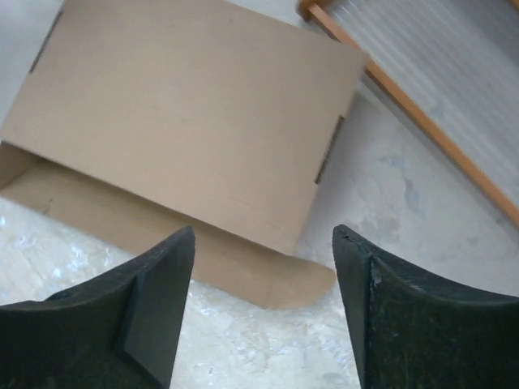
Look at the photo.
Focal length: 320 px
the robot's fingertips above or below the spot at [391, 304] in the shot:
above
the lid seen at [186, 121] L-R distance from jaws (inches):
left by 2.4
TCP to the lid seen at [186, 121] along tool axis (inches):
5.1
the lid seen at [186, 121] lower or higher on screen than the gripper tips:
higher
